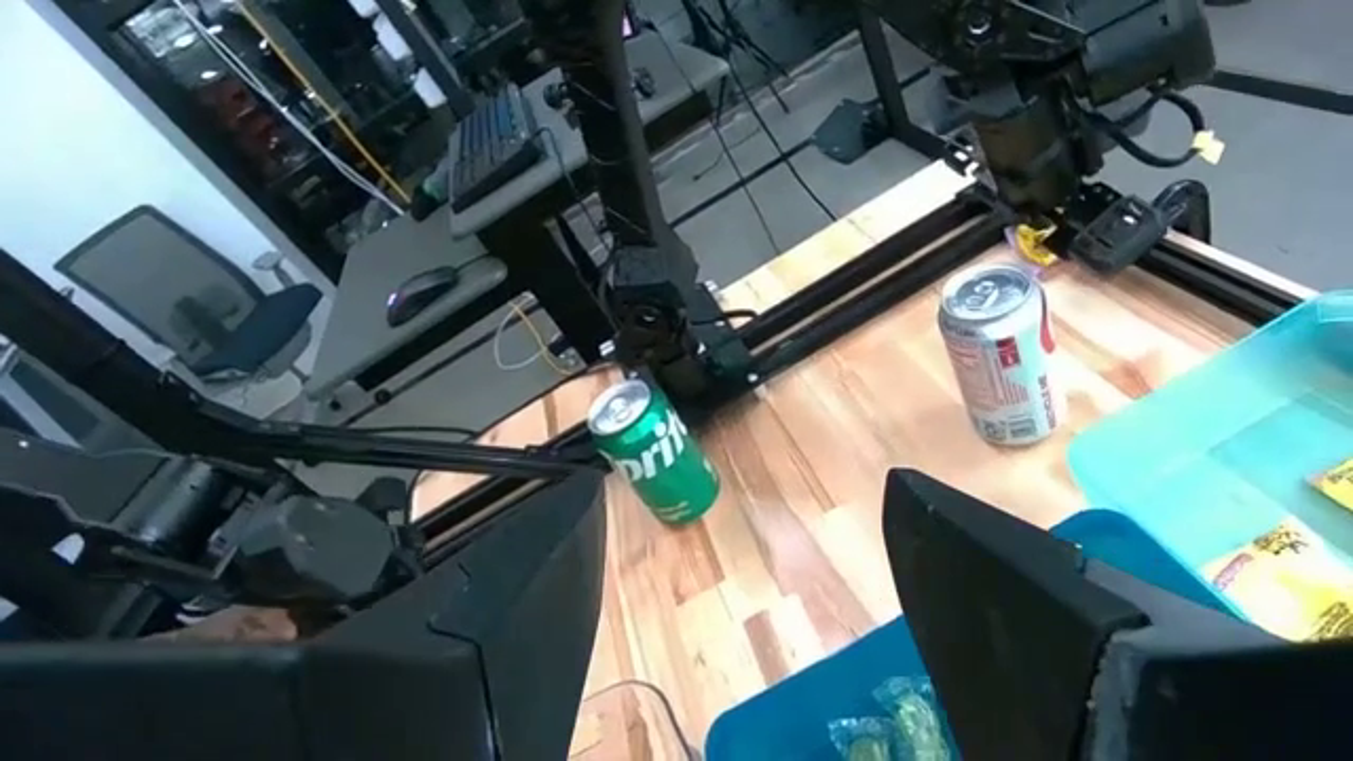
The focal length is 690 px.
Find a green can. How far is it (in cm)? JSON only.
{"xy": [645, 442], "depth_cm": 51.4}
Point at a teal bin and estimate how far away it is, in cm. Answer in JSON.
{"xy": [768, 730], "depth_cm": 38.6}
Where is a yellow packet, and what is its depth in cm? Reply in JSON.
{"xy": [1280, 578], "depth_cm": 34.2}
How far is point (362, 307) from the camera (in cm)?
118.3
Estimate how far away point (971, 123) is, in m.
0.446
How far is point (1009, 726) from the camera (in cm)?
7.3
